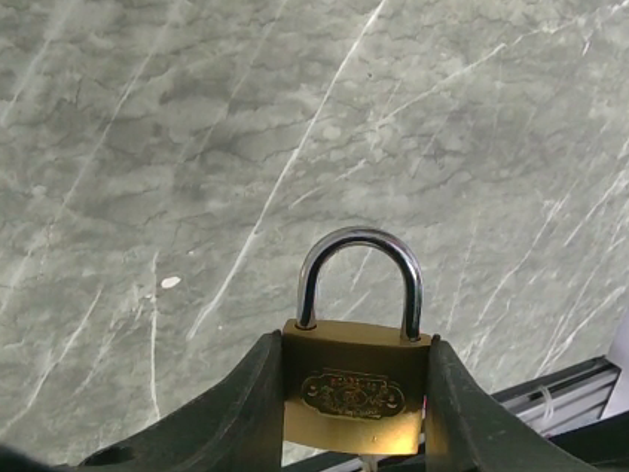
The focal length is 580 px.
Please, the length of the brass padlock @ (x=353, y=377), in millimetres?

58

